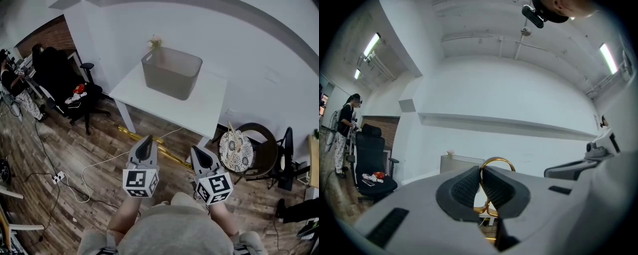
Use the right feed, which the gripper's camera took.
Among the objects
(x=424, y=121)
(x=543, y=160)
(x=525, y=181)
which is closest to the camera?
(x=525, y=181)

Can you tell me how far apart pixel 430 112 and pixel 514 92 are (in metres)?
1.242

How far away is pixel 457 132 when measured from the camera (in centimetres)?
101.3

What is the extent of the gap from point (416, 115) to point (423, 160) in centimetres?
69.4

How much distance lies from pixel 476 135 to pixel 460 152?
0.307 m

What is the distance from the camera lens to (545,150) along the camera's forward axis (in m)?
0.882

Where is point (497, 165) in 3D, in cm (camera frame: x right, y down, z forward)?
(22.5, 47.9, 86.6)

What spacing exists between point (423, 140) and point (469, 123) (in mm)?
780

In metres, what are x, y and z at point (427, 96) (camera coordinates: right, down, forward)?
(-0.851, -0.512, 1.044)

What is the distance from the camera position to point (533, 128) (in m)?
0.974

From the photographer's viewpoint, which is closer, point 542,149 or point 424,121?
point 542,149

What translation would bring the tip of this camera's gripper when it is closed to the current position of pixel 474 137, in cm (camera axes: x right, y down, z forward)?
(-6.6, 8.4, 87.3)

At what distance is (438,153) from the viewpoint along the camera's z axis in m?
0.942

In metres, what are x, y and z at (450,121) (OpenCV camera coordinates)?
(-0.424, -0.090, 1.065)

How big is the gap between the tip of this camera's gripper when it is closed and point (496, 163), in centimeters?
88.6

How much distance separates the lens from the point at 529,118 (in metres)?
0.868

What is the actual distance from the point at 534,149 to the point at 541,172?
0.369 metres

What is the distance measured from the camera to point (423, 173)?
0.873 metres

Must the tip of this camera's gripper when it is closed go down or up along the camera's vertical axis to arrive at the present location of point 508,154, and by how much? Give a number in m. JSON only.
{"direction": "down", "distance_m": 0.301}

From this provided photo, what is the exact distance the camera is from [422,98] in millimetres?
1010

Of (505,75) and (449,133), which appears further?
(505,75)

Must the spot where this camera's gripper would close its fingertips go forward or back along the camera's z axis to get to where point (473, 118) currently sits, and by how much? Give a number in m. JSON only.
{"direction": "forward", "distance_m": 0.876}

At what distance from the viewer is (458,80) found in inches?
43.51

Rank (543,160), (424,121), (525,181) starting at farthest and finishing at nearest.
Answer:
(424,121) > (543,160) > (525,181)

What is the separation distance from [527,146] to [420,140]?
1.600m

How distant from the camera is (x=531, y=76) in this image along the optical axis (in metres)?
1.114

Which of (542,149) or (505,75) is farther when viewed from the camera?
(505,75)
